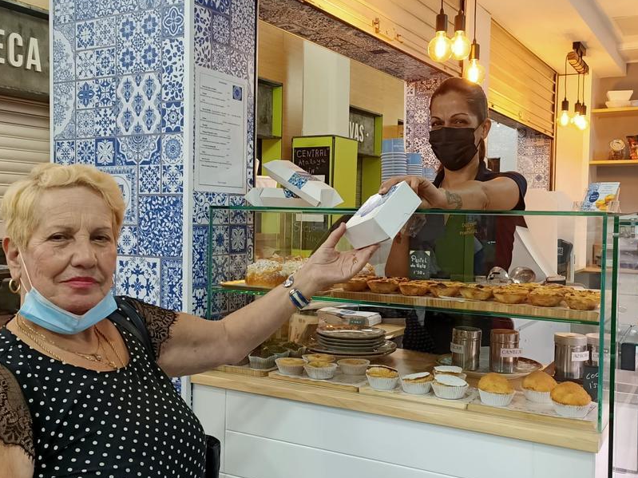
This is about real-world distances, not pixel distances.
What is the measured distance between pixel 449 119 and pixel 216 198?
94 cm

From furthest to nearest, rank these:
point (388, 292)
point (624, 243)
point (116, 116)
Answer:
1. point (116, 116)
2. point (388, 292)
3. point (624, 243)

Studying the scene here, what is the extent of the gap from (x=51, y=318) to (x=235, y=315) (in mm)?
657

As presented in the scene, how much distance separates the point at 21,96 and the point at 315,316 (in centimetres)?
453

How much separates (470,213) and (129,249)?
1368 mm

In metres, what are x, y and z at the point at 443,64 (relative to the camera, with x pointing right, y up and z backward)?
(0.96, 1.34, -5.03)

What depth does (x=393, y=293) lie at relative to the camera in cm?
208

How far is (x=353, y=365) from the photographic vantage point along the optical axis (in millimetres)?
2199

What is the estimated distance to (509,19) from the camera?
556cm

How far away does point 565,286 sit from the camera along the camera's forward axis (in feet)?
5.94

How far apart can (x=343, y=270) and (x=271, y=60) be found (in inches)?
222

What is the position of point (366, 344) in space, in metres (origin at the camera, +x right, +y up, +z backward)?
(0.17, -0.37, -2.30)

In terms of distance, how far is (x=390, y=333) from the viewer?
90.5 inches

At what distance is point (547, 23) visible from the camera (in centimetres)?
564

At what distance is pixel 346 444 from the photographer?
2.07 meters

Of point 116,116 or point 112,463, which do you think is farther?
point 116,116

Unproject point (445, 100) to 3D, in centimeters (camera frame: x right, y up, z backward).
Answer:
(48, 52, -246)

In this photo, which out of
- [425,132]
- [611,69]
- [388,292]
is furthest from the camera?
[611,69]

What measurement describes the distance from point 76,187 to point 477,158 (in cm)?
161

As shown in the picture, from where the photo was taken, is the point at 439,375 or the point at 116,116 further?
the point at 116,116

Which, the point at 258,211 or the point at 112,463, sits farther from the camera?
the point at 258,211

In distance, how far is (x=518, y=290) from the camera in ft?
6.09

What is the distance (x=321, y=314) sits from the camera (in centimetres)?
236
